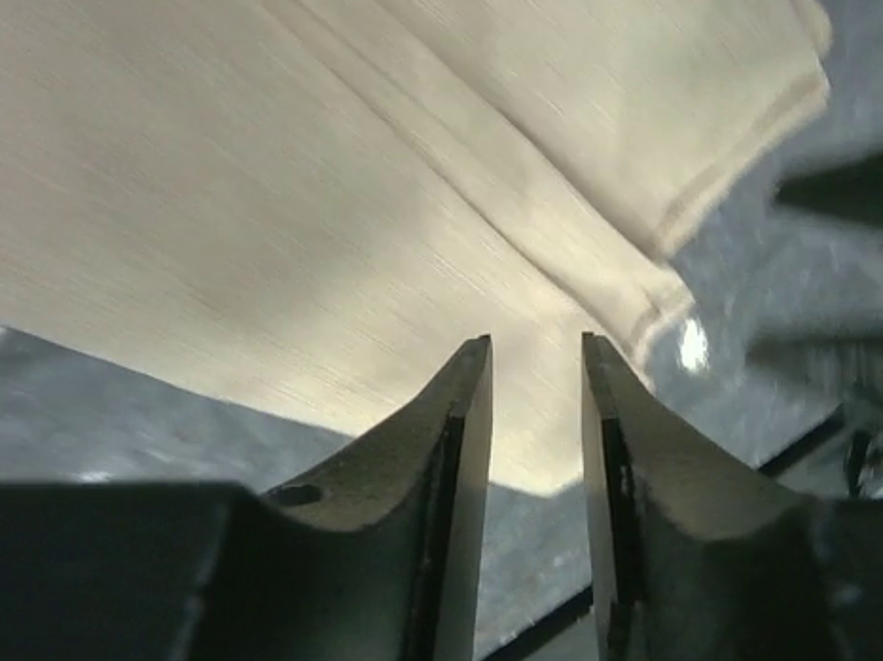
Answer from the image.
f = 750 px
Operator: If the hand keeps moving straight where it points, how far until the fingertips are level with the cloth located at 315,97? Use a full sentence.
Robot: To be level with the cloth located at 315,97, the gripper must still advance 1.8 in.
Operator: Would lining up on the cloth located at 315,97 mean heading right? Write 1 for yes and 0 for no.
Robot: 0
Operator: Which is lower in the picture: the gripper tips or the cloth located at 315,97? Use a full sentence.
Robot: In the picture, the gripper tips appear lower than the cloth located at 315,97.
